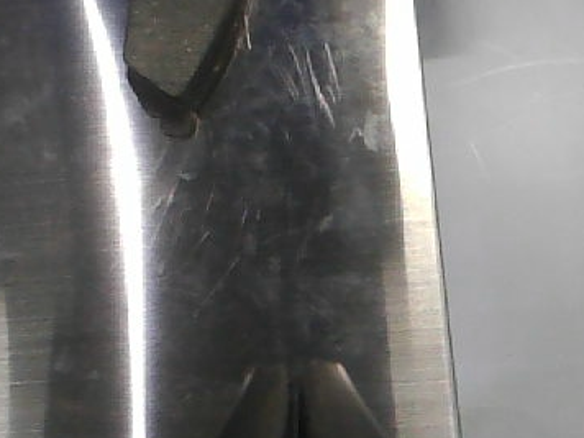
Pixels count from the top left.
Between the surface at 171,59 and the surface at 337,399, the one more in the foreground is the surface at 337,399.
Between the surface at 346,81 and the surface at 561,355, the one more in the foreground is the surface at 346,81.
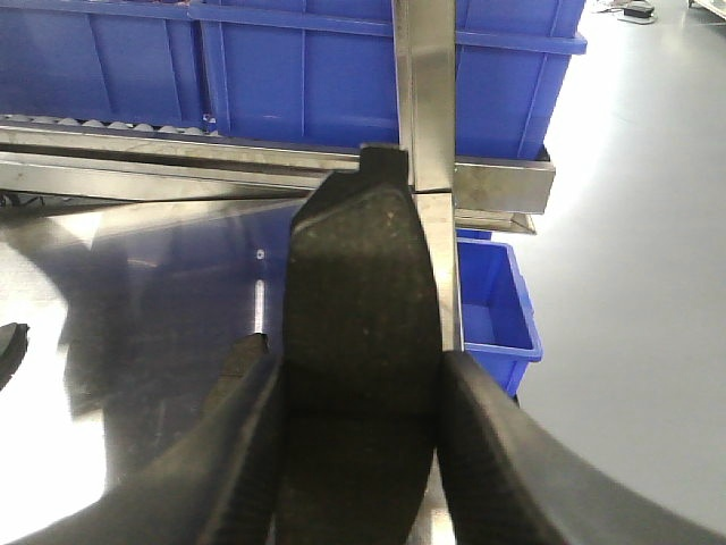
Between the surface at 663,290 and the surface at 615,157, the one more in the foreground is the surface at 663,290.
Between the surface at 188,319 and the surface at 365,516, the one more in the foreground is the surface at 365,516.
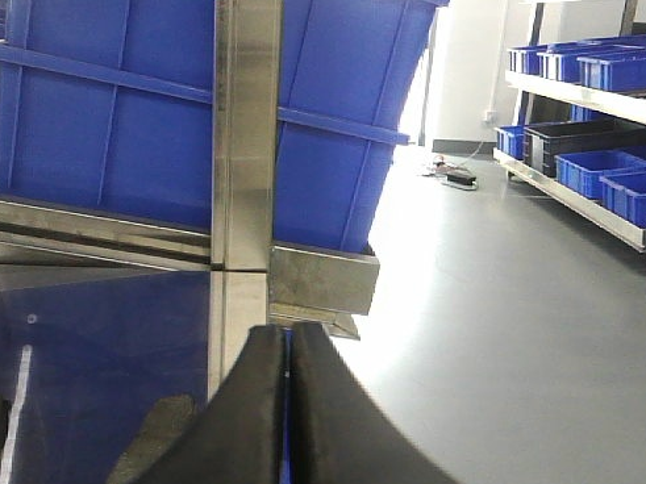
Between the surface at 616,439 and the surface at 48,363, the one more in the foreground is the surface at 48,363.
Between the surface at 630,397 and the surface at 111,79, the one more in the foreground is the surface at 111,79.
